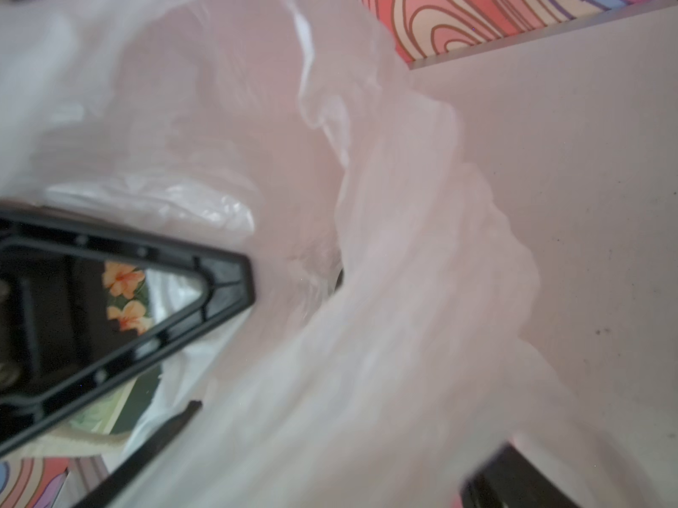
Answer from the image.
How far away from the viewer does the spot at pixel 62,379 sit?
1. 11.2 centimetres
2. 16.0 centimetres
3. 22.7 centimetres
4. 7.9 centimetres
4
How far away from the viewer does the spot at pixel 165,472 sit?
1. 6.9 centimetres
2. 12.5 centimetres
1
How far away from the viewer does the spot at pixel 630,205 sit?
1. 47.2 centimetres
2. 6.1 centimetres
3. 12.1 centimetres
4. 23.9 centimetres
4
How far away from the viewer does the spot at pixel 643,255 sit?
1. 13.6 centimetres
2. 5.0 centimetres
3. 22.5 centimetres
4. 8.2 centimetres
3
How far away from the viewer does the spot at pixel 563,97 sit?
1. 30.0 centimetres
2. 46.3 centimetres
1
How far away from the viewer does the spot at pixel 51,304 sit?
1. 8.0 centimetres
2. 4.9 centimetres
1
